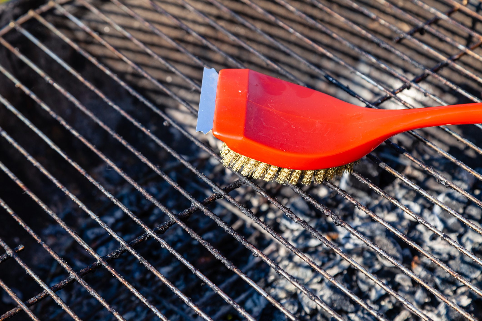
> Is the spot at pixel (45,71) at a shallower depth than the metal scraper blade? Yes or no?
no
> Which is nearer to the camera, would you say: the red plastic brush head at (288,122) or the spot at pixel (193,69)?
the red plastic brush head at (288,122)
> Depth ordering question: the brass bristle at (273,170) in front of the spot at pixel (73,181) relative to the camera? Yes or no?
yes
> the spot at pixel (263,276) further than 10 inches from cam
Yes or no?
yes
